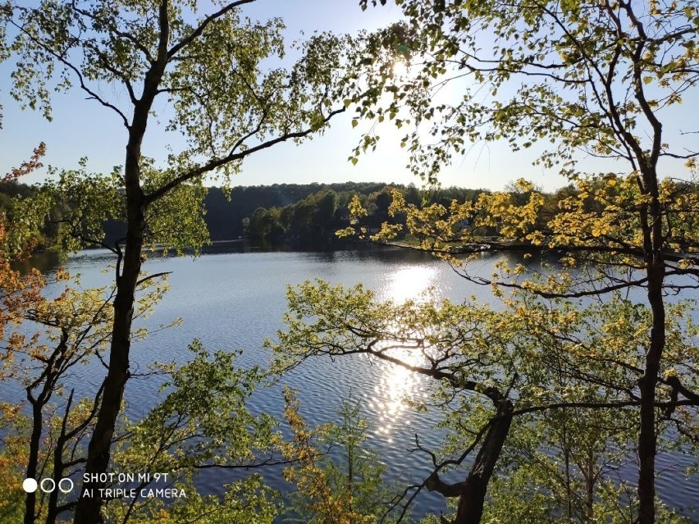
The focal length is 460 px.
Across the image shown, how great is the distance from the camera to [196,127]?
941cm

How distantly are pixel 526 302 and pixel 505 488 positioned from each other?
6.69 meters

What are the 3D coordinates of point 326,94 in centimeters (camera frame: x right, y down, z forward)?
(-37, -266, 737)

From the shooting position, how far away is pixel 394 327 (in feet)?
46.8

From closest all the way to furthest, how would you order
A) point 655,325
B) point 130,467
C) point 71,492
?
point 655,325 < point 130,467 < point 71,492

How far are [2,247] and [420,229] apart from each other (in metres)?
9.72

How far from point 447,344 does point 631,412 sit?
4.56 meters

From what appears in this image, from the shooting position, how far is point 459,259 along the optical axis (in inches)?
364

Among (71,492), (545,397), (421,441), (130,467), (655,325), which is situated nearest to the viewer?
(655,325)

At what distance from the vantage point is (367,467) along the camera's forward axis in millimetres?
17219

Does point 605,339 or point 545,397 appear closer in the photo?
point 545,397

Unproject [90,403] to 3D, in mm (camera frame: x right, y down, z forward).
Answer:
(-8814, 4833, 15805)

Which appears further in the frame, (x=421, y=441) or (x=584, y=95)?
(x=421, y=441)

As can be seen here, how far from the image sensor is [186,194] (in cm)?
995

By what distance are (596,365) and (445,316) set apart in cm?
389

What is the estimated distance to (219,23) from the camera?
7805mm

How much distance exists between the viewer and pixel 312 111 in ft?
24.8

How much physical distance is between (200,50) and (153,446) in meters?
7.59

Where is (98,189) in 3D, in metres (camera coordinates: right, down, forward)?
(-4.49, -1.29, 8.28)

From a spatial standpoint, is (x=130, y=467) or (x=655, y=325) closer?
(x=655, y=325)

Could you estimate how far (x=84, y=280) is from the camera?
5781 cm

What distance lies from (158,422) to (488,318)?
7.97 meters

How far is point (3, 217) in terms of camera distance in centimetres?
1315
